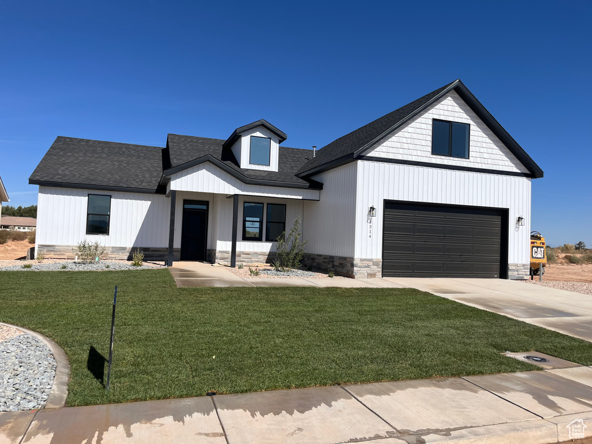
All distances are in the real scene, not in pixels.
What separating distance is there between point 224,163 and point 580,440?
13806 mm

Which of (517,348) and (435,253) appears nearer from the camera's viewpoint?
(517,348)

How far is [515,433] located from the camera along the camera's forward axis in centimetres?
371

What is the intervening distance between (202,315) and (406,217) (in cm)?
972

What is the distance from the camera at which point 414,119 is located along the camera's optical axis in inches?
592

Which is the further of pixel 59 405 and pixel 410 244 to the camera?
pixel 410 244

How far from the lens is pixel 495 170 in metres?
15.8

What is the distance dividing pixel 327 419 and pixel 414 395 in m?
1.19

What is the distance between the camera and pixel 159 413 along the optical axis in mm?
3742

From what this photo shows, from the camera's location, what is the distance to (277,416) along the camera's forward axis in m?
3.80

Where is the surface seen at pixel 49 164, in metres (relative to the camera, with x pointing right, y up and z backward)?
(-10.48, 2.45, -17.69)

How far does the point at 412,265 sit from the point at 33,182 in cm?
1483

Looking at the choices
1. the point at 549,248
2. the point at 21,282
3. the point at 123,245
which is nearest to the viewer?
the point at 21,282

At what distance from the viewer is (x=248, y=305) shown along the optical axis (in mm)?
8633

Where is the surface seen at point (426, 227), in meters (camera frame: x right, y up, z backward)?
(4.80, -0.20, -15.32)

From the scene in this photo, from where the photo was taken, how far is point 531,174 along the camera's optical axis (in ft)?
53.0

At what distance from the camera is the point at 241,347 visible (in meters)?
5.73

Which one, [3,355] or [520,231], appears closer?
[3,355]

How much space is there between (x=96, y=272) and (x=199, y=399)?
10374 millimetres

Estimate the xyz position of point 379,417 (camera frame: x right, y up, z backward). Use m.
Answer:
(0.78, -1.82, -3.86)

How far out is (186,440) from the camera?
3305mm

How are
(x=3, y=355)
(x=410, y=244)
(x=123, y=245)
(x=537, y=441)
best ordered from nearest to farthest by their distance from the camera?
1. (x=537, y=441)
2. (x=3, y=355)
3. (x=410, y=244)
4. (x=123, y=245)

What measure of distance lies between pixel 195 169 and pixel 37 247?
737 centimetres
